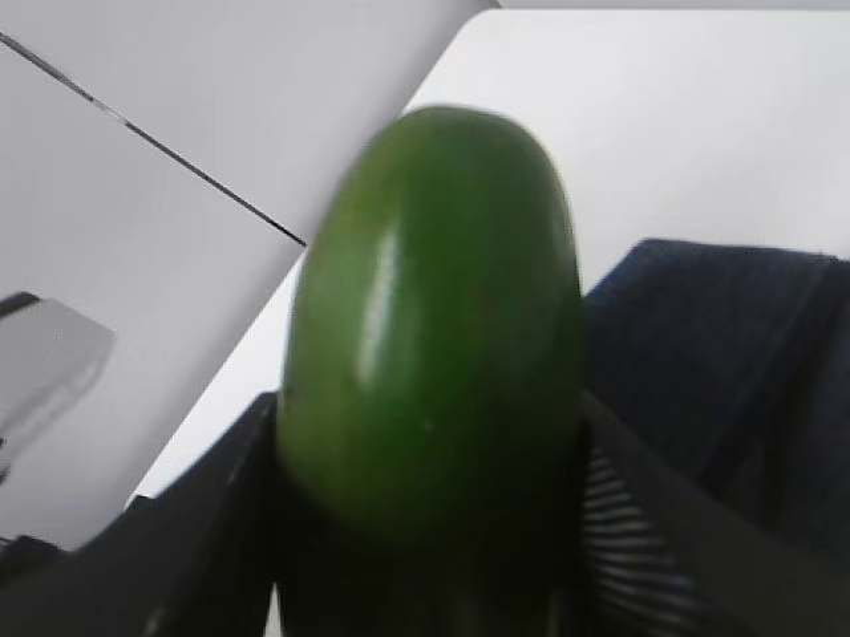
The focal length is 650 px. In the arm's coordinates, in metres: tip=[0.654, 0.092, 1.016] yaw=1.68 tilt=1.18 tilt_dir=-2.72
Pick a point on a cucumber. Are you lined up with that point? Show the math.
Cucumber: at (433, 333)
Going straight down, the gripper lands at: (421, 431)
Gap right in the image ~ 0.026 m
Gap up in the image ~ -0.006 m, after correcting for the viewing angle (in raw pixels, the point is above the landing spot)
Image right, in the arm's axes = (cos(yaw), sin(yaw)) = (cos(1.68), sin(1.68)) = (-0.109, 0.994)
Image up, in the arm's axes = (-sin(yaw), cos(yaw)) = (-0.994, -0.109)
Move = gap right * image right + gap up * image up = 0.026 * (-0.109, 0.994) + (-0.006) * (-0.994, -0.109) = (0.003, 0.026) m
Goal = tip + move = (0.654, 0.092) + (0.003, 0.026) = (0.657, 0.118) m
Length of the move = sqrt(0.003**2 + 0.026**2) = 0.026 m
Lined up (within 0.02 m)? 0.026 >= 0.02, so no
